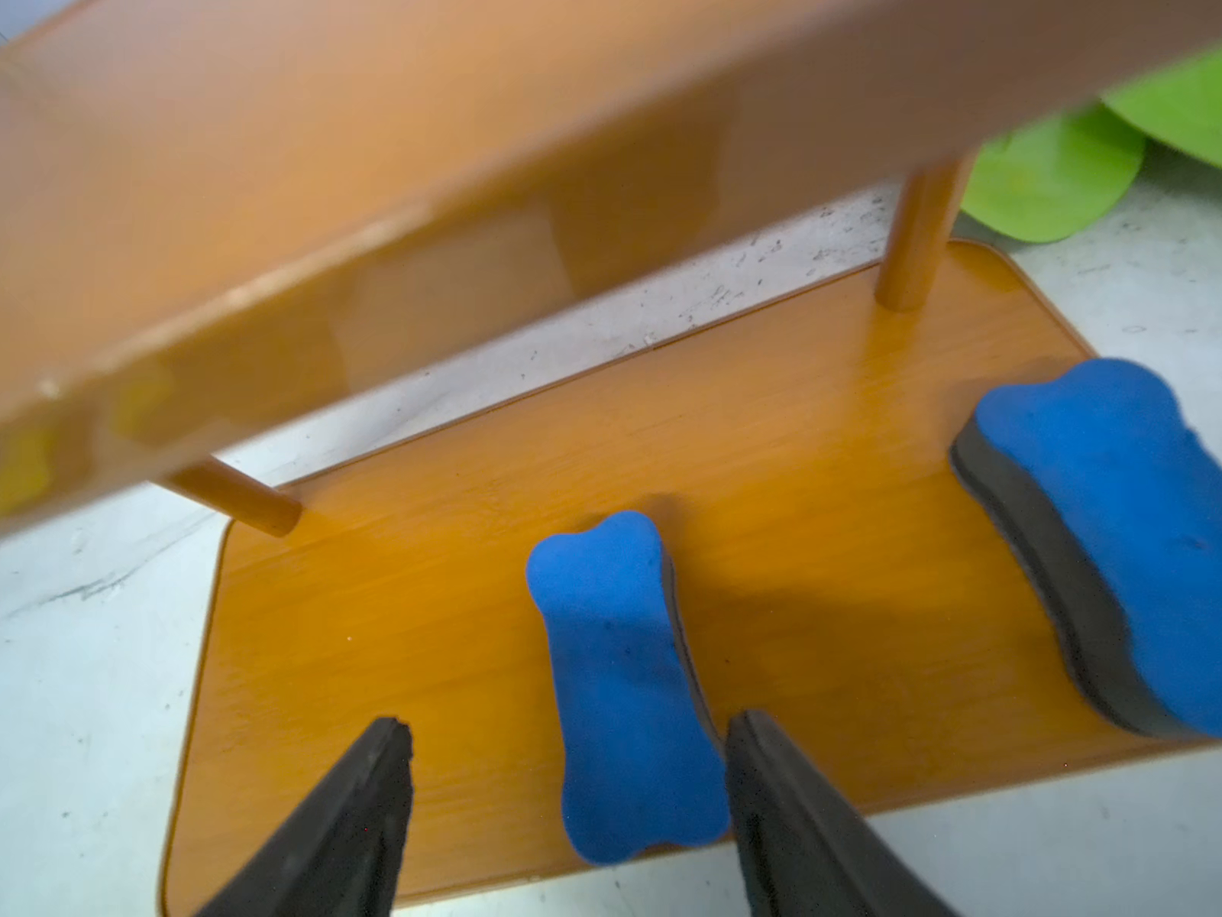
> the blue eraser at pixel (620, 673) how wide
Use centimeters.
3.3 centimeters
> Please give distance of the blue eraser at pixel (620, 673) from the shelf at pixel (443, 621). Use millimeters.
69 millimeters
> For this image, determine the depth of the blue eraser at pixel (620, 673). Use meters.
0.120 meters
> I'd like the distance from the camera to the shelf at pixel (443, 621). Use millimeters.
166 millimeters
